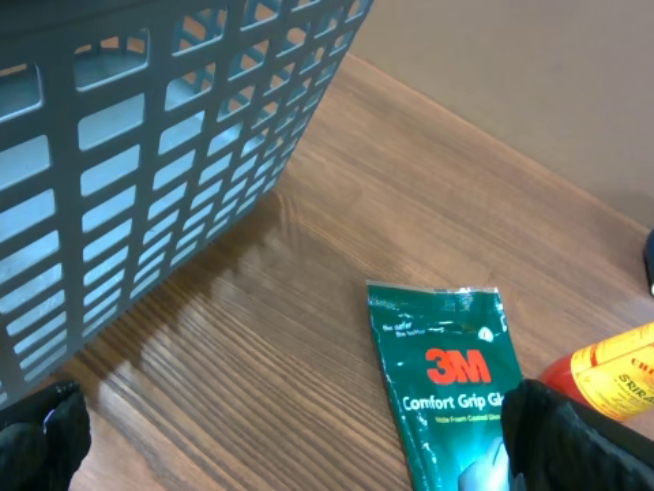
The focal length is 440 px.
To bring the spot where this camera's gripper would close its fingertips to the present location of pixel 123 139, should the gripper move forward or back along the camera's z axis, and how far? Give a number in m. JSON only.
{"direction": "forward", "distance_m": 0.070}

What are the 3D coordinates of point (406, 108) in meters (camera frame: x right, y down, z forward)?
(0.114, -0.198, 0.646)

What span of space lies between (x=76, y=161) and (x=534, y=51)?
2.030 feet

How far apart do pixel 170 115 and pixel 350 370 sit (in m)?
0.247

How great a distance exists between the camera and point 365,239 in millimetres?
452

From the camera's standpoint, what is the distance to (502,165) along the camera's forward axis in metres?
0.638

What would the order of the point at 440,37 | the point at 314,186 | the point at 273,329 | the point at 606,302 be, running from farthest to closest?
the point at 440,37
the point at 606,302
the point at 314,186
the point at 273,329

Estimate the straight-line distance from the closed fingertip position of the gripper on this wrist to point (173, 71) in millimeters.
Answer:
131

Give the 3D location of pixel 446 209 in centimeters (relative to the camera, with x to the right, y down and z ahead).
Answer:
(14.0, -4.3, 53.0)

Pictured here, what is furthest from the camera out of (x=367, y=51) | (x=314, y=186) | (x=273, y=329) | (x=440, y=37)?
(x=367, y=51)

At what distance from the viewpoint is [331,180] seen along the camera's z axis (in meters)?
0.490

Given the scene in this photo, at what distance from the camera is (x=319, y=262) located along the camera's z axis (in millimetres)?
412

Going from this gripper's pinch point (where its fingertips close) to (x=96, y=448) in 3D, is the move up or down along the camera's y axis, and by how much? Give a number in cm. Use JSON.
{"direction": "down", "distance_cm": 9.0}

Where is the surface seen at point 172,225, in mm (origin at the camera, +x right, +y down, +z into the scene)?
(-95, -12, 267)

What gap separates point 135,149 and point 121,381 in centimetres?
17.5

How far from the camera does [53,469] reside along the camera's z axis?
8.2 centimetres

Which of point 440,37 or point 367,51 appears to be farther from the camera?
point 367,51

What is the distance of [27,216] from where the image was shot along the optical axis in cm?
15.6

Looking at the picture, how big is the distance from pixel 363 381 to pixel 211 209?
0.179m

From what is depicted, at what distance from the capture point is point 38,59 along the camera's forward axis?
0.369 feet

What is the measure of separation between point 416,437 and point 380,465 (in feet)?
0.109

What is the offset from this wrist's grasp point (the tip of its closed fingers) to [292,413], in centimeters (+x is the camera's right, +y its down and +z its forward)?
(-1.9, 8.7, 22.2)

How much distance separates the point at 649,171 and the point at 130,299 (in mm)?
681

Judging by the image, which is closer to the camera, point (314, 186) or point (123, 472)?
point (123, 472)

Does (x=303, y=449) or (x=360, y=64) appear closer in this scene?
(x=303, y=449)

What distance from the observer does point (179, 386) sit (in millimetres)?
301

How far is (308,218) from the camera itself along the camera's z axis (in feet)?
1.452
